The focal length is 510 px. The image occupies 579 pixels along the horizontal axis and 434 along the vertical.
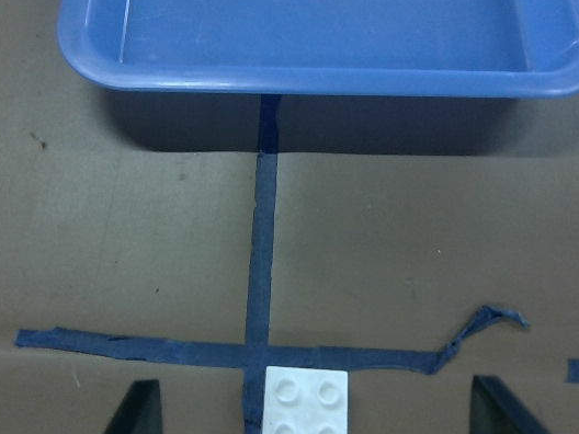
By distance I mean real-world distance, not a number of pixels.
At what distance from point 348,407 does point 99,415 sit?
10.2 cm

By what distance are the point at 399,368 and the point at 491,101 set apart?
14.7 cm

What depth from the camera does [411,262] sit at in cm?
23.6

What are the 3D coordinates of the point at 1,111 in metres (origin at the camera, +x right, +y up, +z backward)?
(-0.146, 0.054, -0.253)

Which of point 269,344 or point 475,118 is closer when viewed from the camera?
point 269,344

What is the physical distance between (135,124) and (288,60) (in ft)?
0.29

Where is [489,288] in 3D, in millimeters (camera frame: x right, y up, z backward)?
(91, -33, -234)

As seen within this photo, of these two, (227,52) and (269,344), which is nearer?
(269,344)

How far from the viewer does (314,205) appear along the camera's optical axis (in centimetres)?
24.3

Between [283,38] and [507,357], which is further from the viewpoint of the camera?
[283,38]

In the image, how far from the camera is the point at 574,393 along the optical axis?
220mm

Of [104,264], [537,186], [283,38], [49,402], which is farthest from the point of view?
[283,38]

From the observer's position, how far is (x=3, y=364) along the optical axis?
213 millimetres

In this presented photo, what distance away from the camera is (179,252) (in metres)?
0.23

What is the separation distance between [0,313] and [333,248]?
5.92 inches

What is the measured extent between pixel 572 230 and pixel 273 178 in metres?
0.15

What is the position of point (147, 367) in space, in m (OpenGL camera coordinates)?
(-0.060, -0.064, -0.215)

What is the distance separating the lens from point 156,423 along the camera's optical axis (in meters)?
0.14

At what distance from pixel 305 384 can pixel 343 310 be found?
0.136 ft

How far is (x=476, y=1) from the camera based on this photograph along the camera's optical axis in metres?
0.29

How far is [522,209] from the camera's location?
248 mm

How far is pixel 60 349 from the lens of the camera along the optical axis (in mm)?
216

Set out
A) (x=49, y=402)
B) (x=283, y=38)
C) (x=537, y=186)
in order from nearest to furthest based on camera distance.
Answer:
(x=49, y=402), (x=537, y=186), (x=283, y=38)
